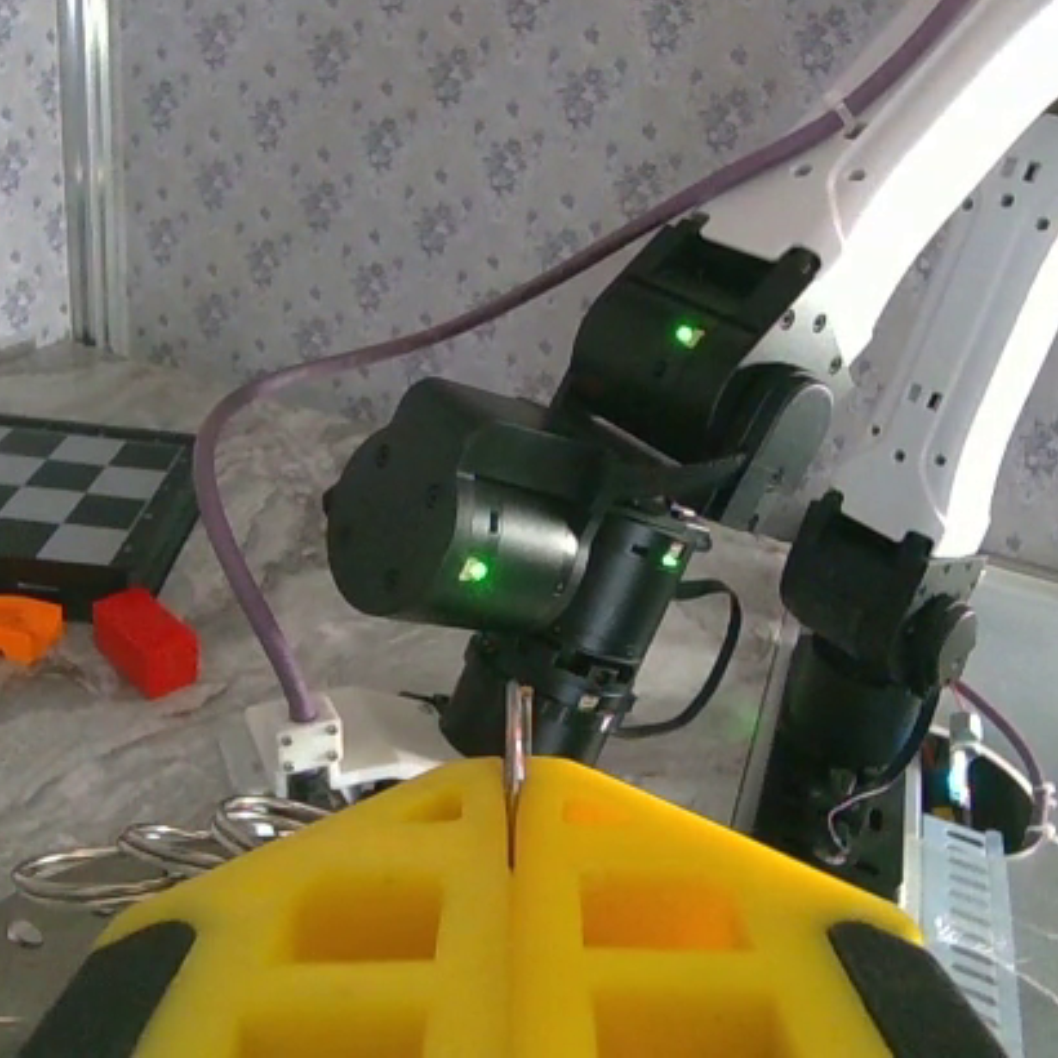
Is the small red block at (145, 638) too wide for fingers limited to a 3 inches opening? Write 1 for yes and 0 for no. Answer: 0
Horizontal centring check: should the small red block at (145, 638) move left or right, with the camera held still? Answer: right
